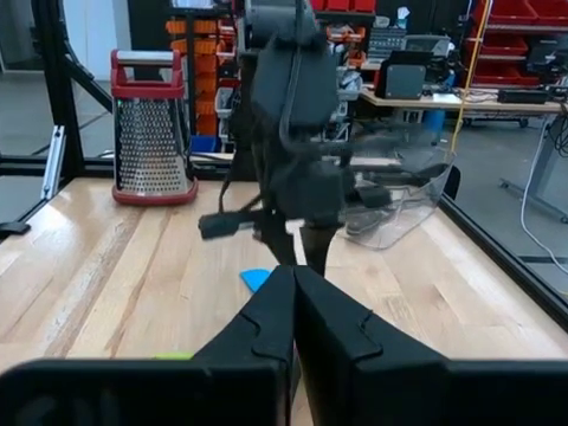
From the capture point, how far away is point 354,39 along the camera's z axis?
2360 millimetres

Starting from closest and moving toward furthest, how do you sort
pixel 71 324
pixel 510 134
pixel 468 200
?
pixel 71 324, pixel 468 200, pixel 510 134

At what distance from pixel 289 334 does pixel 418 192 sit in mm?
729

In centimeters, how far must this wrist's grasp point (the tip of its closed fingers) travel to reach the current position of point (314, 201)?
19.2

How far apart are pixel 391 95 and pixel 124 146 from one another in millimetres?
2106

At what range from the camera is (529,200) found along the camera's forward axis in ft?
10.210

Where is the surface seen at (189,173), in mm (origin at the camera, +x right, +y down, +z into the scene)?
(-176, -73, 699)

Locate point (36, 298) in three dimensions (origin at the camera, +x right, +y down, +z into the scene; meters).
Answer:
(-0.295, 0.102, 0.429)

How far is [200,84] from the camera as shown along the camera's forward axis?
9.762 ft

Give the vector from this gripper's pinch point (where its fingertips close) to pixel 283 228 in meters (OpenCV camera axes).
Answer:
(-0.003, -0.005, 0.235)

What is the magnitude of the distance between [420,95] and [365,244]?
7.102ft

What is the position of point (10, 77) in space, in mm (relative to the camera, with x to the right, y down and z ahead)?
(-3808, -1885, 4982)

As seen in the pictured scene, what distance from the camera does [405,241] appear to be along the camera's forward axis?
24.19 inches

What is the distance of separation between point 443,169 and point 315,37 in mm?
612

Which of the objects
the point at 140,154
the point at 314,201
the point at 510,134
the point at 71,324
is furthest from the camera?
the point at 510,134

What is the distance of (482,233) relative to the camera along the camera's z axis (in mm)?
623

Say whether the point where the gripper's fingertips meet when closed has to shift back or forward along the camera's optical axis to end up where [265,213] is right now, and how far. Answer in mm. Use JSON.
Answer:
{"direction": "forward", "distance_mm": 231}

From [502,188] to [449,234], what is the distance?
10.621 feet

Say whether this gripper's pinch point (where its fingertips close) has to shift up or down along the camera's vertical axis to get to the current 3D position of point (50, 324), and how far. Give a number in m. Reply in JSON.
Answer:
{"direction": "down", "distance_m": 0.103}

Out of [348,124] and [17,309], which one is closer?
[17,309]

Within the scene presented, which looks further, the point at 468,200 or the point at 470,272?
the point at 468,200

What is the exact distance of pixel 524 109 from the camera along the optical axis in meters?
2.542

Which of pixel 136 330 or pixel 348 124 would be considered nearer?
pixel 136 330

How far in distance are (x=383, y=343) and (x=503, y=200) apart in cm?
358.8

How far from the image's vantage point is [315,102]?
0.908ft

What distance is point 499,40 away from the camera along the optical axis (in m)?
4.430

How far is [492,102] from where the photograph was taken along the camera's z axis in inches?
100.39
